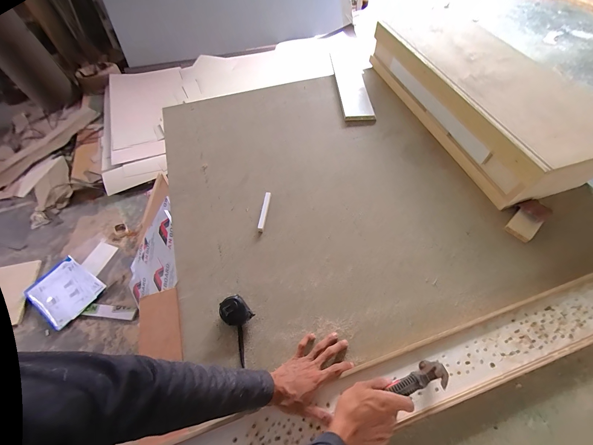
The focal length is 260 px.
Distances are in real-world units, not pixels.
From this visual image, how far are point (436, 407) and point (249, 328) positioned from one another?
0.390 m

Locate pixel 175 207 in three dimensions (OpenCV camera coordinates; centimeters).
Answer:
(-35.5, -4.3, 76.1)

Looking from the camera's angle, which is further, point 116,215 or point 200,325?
point 116,215

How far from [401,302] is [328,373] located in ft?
0.783

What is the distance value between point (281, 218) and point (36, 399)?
21.88 inches

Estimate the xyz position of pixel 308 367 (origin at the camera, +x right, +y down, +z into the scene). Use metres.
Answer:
(0.022, 0.281, 0.501)

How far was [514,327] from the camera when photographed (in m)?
0.553

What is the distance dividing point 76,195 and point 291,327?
1.989 meters

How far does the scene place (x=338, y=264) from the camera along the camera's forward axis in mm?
653

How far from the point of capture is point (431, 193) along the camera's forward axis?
2.494 ft

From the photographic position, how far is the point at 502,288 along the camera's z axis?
61.4 cm

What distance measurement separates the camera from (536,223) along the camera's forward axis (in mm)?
674

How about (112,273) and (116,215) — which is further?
(116,215)

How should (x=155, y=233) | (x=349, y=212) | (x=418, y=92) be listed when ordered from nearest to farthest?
(x=349, y=212), (x=418, y=92), (x=155, y=233)

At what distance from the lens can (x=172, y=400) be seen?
0.342 m

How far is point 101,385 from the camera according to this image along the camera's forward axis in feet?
0.961

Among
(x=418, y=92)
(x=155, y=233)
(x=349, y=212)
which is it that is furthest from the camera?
(x=155, y=233)

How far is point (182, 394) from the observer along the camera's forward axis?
1.148 ft

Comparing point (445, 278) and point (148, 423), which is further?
point (445, 278)

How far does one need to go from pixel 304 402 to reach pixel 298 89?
101.9cm

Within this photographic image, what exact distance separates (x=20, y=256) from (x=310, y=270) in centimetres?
185.6

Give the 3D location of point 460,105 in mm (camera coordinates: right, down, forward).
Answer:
(487, -347, 772)

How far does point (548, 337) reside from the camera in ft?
1.778
